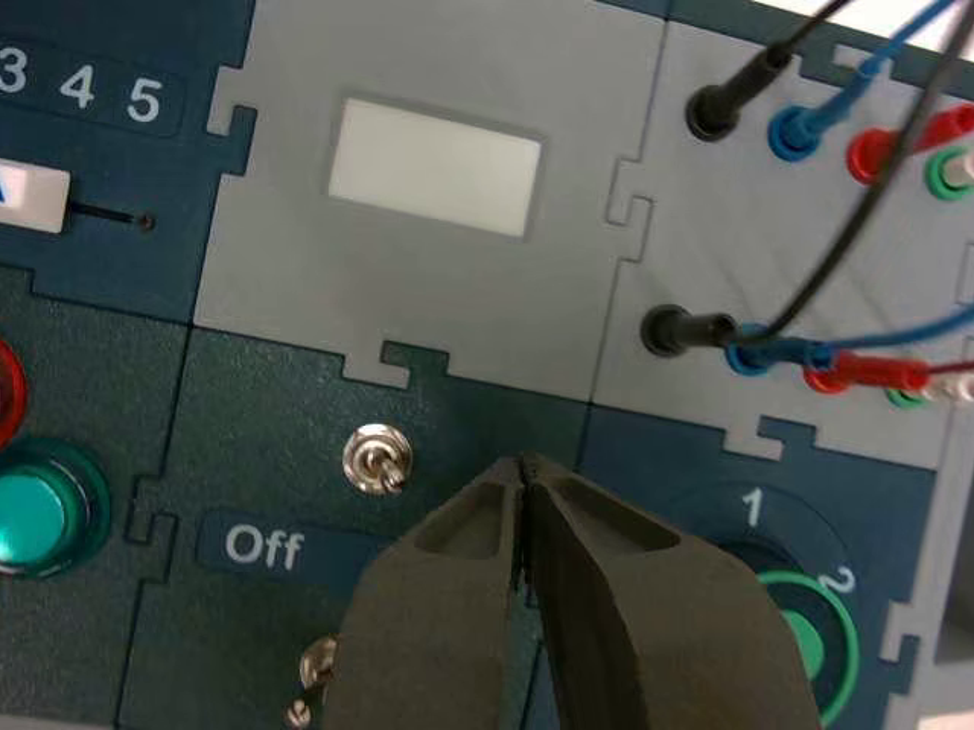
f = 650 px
Q: Find the depth of the green button.
[a] 0.145m
[b] 0.043m
[c] 0.079m
[d] 0.023m
A: a
Q: How broad is the top switch (meters)?
A: 0.017m
